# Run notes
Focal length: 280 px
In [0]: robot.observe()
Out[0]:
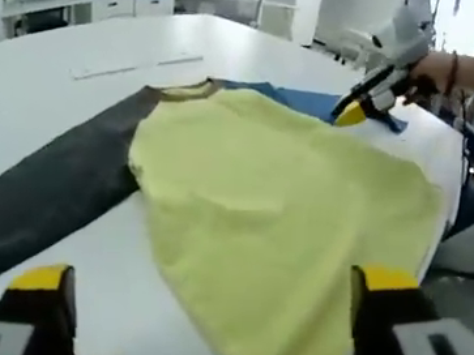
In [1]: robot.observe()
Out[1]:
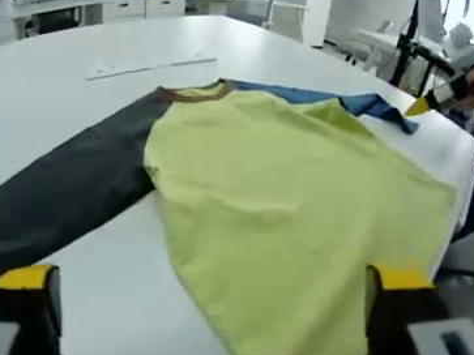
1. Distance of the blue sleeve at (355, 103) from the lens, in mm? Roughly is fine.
494 mm
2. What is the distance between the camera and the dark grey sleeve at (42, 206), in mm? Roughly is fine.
211 mm
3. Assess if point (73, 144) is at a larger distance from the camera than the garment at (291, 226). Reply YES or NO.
YES
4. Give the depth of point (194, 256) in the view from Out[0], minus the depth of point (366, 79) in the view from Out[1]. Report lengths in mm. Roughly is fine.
-478 mm
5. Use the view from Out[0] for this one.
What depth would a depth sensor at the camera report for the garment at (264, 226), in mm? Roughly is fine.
245 mm
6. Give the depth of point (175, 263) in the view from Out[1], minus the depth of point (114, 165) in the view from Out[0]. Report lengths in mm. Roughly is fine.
-64 mm
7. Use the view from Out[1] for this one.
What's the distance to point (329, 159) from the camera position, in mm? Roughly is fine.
340 mm
